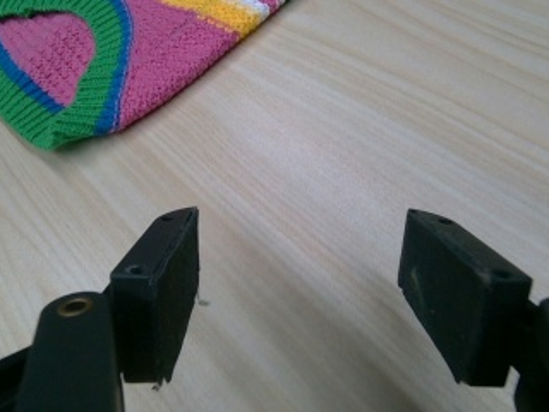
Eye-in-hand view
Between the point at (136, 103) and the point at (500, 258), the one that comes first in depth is the point at (500, 258).
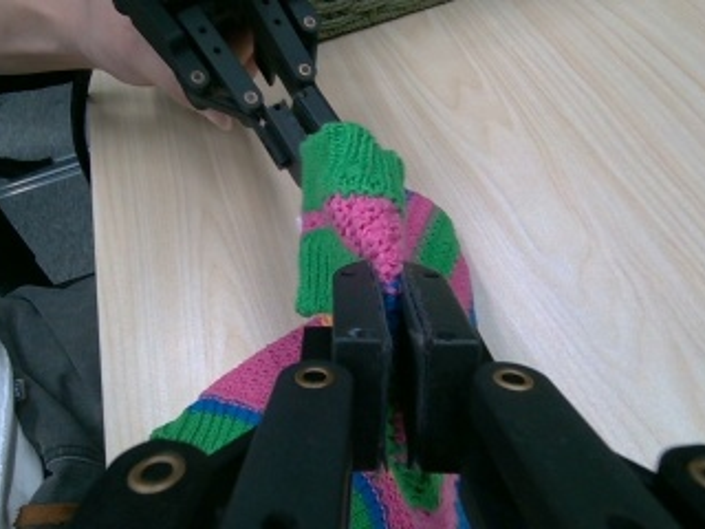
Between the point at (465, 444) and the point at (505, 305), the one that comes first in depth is the point at (465, 444).
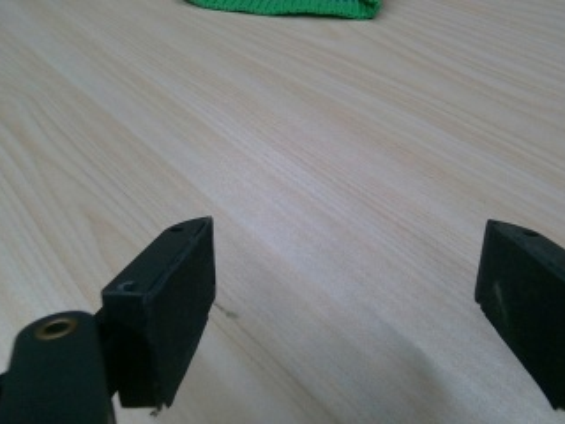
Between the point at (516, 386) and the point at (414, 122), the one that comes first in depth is the point at (516, 386).
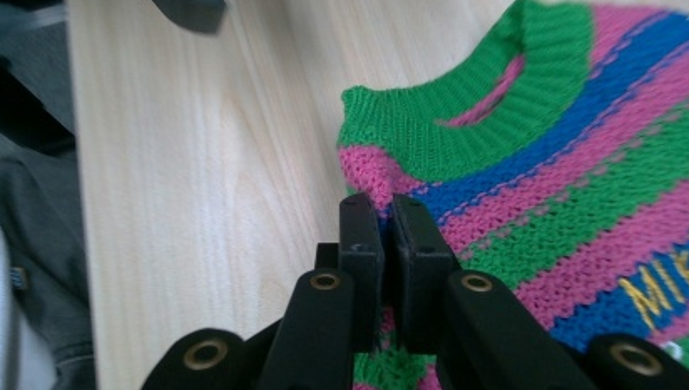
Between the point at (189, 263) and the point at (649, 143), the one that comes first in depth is the point at (649, 143).
